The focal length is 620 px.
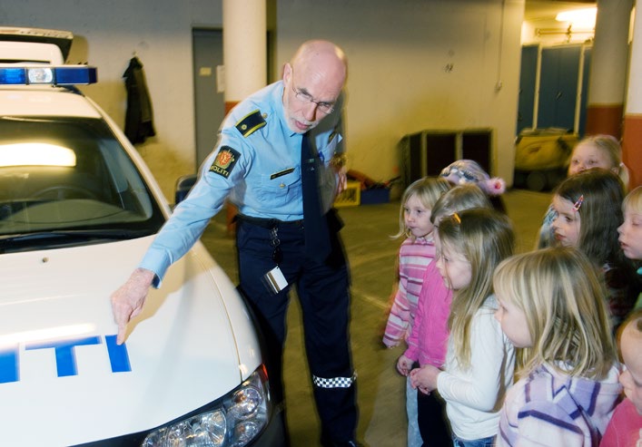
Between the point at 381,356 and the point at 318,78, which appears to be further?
the point at 381,356

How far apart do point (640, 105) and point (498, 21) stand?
577cm

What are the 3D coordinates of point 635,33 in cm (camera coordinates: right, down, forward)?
(234, -142, 465)

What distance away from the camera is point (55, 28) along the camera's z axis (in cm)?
671

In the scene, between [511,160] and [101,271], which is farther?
[511,160]

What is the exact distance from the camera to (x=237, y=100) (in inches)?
245

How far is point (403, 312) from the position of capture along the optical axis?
2516mm

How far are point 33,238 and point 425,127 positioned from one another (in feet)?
25.5

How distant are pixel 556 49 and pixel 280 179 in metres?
12.2

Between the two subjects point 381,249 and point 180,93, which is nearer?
point 381,249

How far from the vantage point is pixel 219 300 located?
6.72 feet

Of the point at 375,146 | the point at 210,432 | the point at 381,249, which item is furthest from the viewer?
the point at 375,146

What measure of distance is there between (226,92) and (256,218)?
4.11 metres

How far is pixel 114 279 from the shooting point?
2043mm

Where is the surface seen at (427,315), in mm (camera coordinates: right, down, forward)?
(378, 326, 2217)

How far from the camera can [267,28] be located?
26.4ft

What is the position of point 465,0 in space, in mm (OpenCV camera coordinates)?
(2171, -3359, 9375)

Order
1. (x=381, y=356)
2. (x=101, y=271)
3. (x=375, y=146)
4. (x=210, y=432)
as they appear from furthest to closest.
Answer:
(x=375, y=146), (x=381, y=356), (x=101, y=271), (x=210, y=432)

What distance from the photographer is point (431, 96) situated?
9406mm

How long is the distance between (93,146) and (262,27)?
13.0ft

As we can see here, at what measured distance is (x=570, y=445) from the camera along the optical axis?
1.37 metres

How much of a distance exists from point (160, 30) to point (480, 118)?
5.21 meters

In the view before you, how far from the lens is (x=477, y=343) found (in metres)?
1.76
